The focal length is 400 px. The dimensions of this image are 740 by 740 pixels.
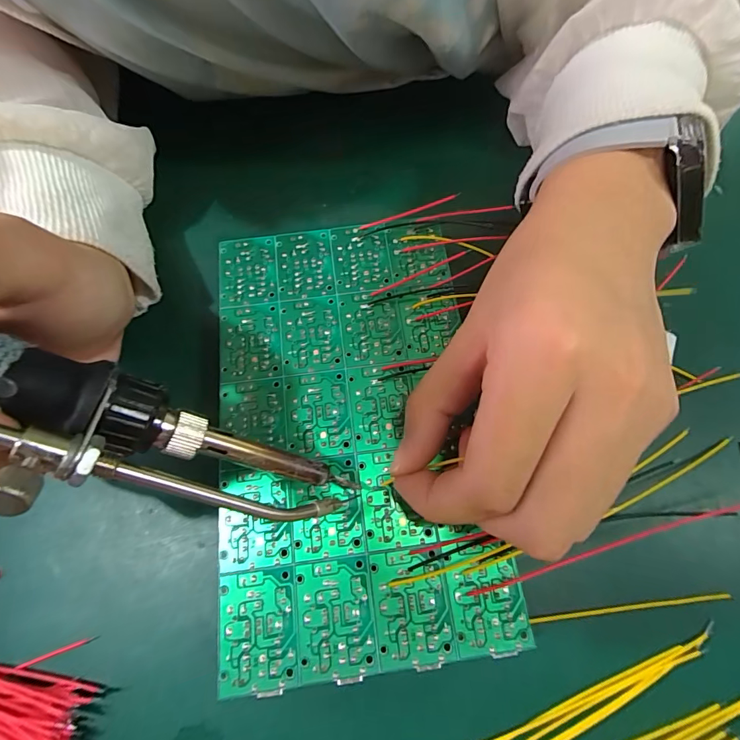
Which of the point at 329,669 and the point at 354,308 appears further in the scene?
the point at 354,308

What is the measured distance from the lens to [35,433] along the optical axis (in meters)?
0.08

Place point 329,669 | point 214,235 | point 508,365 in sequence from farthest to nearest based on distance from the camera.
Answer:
point 214,235, point 329,669, point 508,365

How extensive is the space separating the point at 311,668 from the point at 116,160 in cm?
21.2

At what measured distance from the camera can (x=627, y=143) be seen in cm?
14.0

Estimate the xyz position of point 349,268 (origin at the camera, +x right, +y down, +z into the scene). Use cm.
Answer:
(-0.9, -4.6, 18.2)

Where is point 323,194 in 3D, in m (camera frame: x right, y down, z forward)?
(-0.025, -0.094, 0.215)

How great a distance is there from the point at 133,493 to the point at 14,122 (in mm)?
144

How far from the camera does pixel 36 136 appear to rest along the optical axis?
0.15 m

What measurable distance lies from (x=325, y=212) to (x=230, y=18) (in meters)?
0.08

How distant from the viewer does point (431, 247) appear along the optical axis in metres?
0.18

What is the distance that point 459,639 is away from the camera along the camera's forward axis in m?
0.13

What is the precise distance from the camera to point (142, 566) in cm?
15.4

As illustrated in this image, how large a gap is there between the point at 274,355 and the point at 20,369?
9.0 centimetres

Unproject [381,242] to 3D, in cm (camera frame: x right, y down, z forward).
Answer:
(0.5, -5.9, 18.6)

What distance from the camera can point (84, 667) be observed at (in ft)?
0.46

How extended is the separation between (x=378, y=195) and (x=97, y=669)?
0.23 metres

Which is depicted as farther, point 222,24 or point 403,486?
point 222,24

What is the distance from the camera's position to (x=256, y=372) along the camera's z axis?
16.6cm

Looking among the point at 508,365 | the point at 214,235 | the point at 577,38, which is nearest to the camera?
the point at 508,365

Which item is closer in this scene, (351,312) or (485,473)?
(485,473)

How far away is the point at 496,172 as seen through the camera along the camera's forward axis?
8.55 inches

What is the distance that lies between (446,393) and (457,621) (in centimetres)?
7.6
